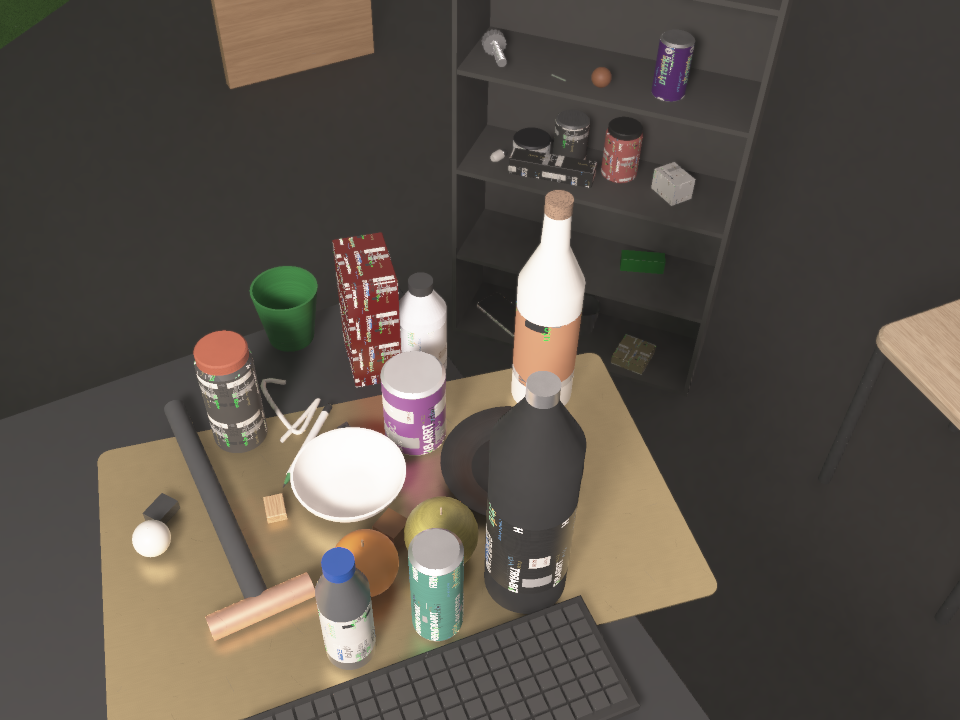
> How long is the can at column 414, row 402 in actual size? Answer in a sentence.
My estimate is 4.9 in.
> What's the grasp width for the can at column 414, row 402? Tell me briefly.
Approximately 2.8 in.
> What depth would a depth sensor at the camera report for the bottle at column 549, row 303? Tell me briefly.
43.2 in, roughly.
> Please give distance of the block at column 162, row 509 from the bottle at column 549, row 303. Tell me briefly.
About 19.2 in, straight-line.
